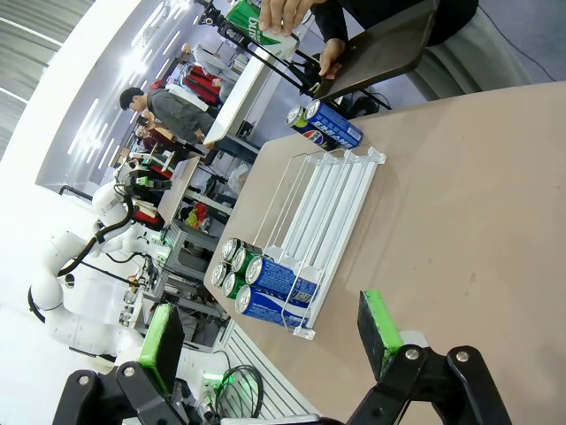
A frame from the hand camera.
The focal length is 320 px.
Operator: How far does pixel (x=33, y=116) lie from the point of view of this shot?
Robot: 298cm.
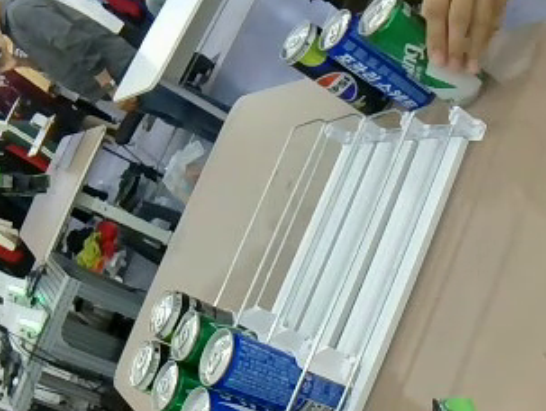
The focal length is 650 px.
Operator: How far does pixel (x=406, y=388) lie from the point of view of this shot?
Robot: 54cm.
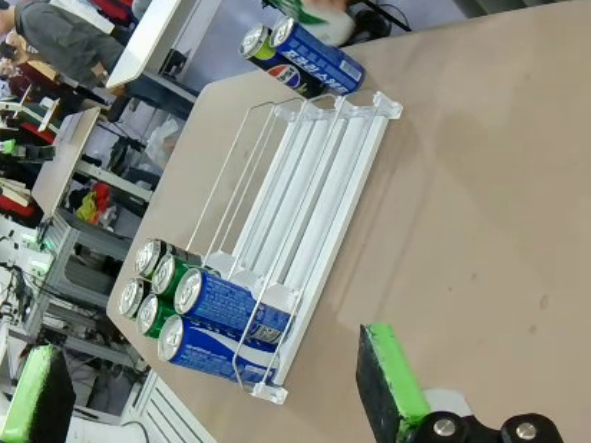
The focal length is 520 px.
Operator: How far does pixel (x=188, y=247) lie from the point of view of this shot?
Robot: 91cm.
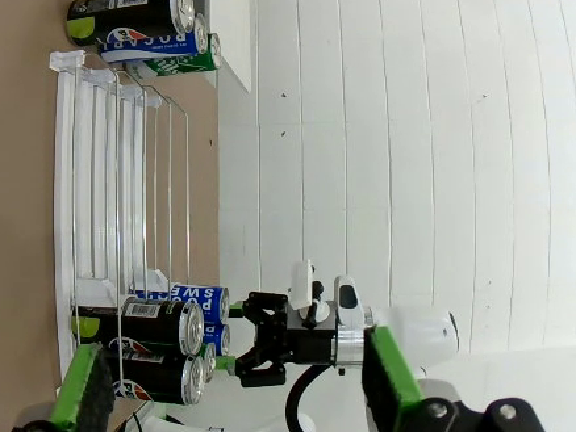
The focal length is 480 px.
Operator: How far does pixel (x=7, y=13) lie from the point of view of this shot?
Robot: 35cm.
